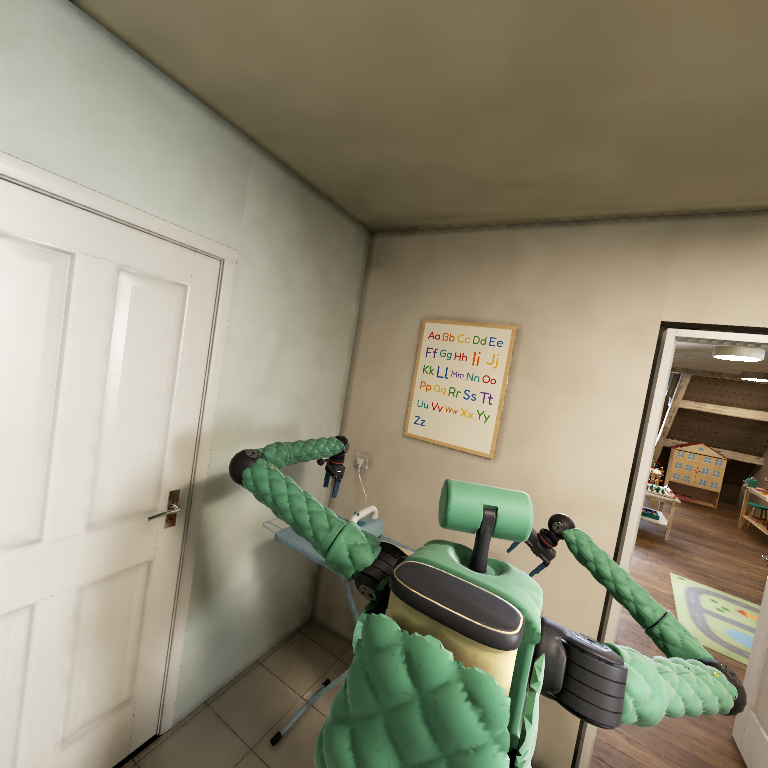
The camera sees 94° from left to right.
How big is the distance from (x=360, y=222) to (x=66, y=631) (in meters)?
2.15

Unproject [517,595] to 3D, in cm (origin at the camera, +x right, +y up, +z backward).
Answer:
(26.4, -41.8, -70.2)

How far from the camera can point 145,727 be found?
56.98 inches

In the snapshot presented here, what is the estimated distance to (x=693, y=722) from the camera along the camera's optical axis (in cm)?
198.5

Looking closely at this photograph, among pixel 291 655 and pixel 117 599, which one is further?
pixel 291 655

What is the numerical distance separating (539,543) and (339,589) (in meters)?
1.42

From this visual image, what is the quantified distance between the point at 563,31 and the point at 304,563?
2.48 m

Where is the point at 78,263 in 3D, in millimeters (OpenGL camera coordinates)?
(-881, 347, -1024)

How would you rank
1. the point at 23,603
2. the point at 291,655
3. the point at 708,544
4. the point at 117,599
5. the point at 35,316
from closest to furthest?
the point at 35,316 → the point at 23,603 → the point at 117,599 → the point at 291,655 → the point at 708,544

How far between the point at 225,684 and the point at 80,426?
5.001 feet

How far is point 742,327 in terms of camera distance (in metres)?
1.35

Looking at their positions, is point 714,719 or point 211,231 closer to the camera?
point 211,231

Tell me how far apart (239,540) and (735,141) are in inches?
91.18

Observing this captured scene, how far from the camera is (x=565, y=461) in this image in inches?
63.10

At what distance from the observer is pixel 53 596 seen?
3.627 ft

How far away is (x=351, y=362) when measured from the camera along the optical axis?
221.0 cm

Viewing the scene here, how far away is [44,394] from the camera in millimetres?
1014

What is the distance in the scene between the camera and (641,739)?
183.3 cm

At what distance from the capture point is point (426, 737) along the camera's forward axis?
55.9cm

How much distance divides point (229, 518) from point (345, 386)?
96.2 centimetres

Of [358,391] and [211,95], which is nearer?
[211,95]

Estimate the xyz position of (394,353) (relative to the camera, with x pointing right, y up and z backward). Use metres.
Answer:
(0.061, 0.177, -2.061)

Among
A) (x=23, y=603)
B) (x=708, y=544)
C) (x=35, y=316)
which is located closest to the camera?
(x=35, y=316)
